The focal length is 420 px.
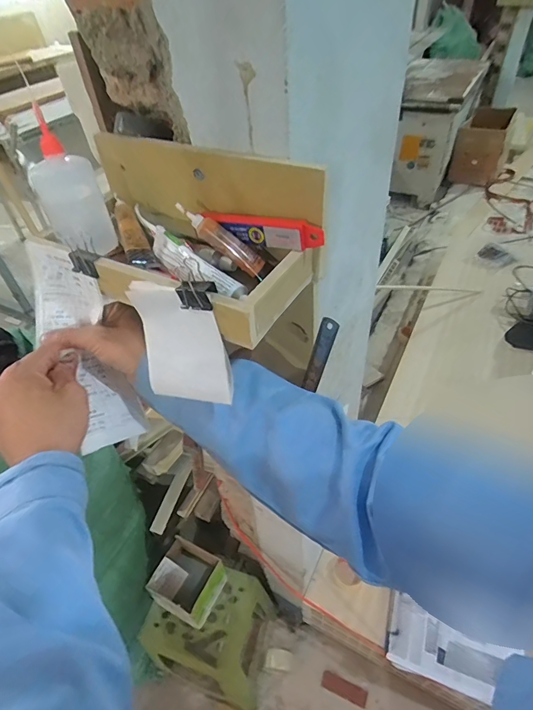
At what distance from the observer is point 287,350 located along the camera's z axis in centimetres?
48.8

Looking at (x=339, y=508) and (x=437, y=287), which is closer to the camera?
(x=339, y=508)

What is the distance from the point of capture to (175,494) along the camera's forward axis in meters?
1.30

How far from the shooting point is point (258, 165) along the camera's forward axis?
0.34m

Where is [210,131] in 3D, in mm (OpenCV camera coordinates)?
(-49, -195, 363)

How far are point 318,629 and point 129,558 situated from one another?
61.7cm

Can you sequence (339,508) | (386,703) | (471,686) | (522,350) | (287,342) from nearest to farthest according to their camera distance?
(339,508) < (287,342) < (471,686) < (386,703) < (522,350)

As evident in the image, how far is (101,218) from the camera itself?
1.353ft

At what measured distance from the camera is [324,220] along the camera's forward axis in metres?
0.35

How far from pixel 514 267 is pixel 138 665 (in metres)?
2.38

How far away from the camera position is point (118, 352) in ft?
1.32

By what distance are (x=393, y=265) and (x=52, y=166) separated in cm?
248.4

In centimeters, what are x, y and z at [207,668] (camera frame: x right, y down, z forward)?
(-14.7, 78.5, 104.1)

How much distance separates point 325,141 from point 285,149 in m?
0.31

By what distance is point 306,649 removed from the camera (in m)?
1.27

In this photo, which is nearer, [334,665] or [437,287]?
[334,665]

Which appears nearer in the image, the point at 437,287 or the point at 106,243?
the point at 106,243

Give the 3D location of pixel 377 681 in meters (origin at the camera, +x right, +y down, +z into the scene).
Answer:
(0.325, 0.955, 1.219)

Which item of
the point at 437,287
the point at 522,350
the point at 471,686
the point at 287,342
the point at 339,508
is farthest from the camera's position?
the point at 437,287

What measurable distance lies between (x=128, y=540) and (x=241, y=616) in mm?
371

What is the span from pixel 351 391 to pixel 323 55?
1.969 ft

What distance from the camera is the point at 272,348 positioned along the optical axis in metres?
0.50

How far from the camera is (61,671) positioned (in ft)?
0.75
